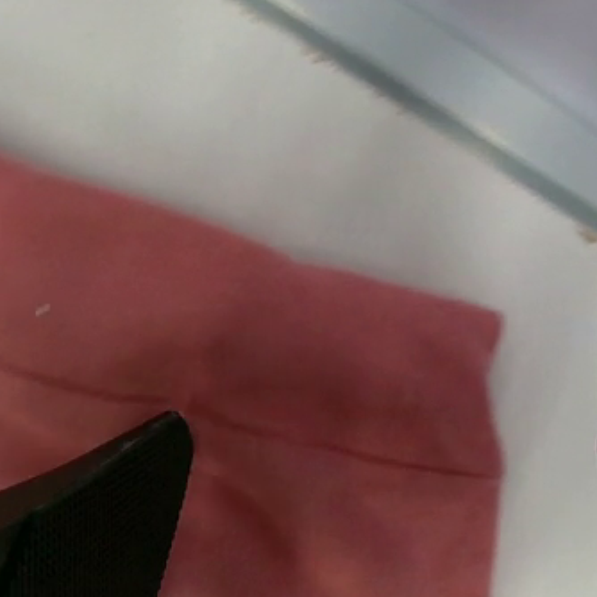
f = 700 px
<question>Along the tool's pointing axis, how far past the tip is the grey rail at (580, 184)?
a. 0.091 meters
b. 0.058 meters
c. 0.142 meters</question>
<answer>a</answer>
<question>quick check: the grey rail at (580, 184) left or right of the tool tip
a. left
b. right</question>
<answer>b</answer>
